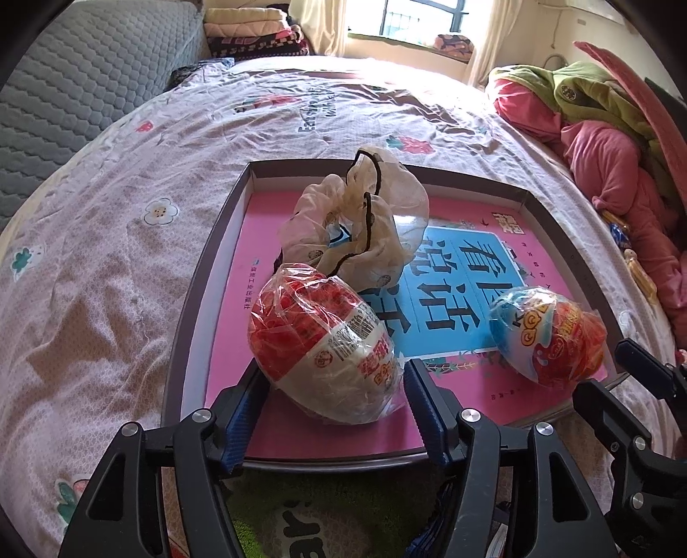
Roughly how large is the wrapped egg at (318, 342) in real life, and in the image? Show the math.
Real size ~ 6.6 cm
Edges: (259, 294), (391, 400)
Size in pixels = sqrt((391 - 259)**2 + (400 - 294)**2) = 169 px
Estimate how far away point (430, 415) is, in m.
0.077
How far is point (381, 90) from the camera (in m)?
0.468
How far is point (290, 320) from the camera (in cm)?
9.0
